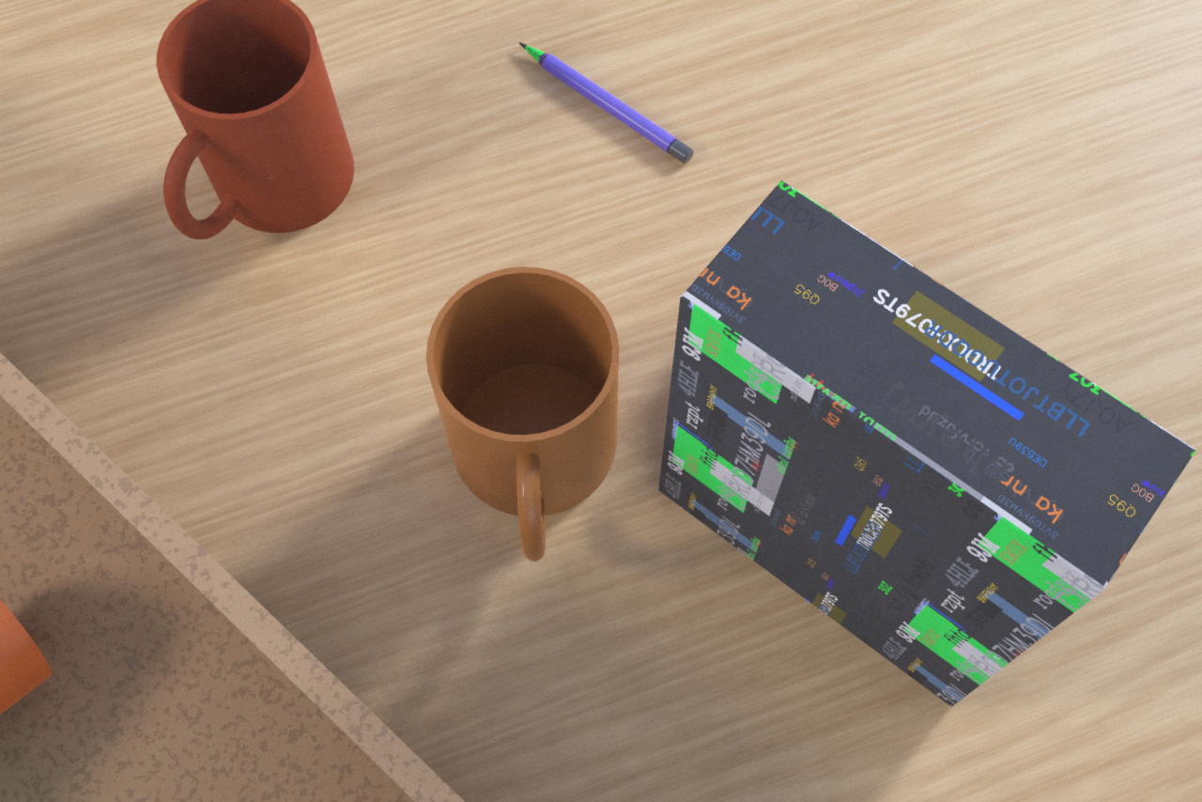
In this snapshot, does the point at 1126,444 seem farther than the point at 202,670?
No

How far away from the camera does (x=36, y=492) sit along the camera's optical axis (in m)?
0.666

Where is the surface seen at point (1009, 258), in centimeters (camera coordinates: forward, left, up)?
(71.9, -21.7, 7.6)

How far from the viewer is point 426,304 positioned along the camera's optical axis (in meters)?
0.709

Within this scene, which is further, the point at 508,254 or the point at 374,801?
the point at 508,254

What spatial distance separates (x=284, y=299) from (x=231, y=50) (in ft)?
0.424

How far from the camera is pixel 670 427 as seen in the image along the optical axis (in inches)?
23.13

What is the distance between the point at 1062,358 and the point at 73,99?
55.8 cm

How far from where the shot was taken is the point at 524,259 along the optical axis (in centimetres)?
72.0

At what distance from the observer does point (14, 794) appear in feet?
2.001

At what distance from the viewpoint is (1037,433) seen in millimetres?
456

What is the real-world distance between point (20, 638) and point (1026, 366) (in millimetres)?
430

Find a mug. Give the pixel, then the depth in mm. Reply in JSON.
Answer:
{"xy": [527, 383], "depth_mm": 687}

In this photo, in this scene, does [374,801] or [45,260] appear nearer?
[374,801]

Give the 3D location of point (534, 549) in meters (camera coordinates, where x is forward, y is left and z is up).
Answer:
(0.591, 0.029, -0.065)

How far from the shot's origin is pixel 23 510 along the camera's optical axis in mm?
662

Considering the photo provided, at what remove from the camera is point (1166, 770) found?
0.616 m

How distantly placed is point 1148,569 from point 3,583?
55.0cm
